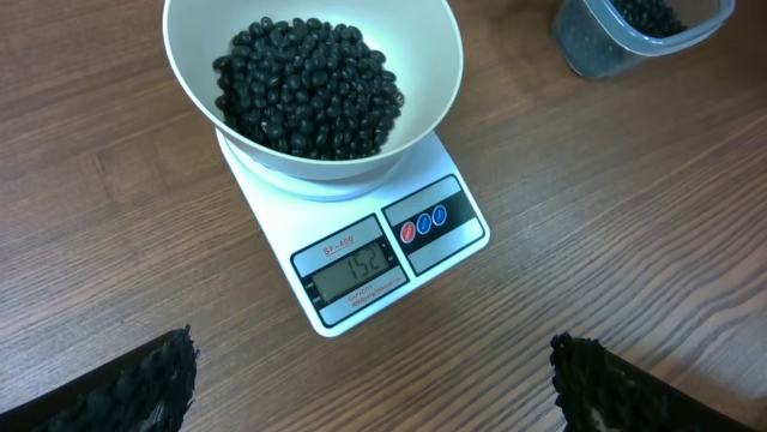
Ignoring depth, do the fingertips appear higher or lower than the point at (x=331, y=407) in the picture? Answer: higher
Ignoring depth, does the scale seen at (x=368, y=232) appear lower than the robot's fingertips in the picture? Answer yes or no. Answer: no
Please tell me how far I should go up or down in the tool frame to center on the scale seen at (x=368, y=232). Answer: down by 58mm
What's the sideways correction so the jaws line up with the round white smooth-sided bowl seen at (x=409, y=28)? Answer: right by 17mm
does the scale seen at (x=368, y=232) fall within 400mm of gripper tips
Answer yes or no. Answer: yes
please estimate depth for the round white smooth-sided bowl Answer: 277mm
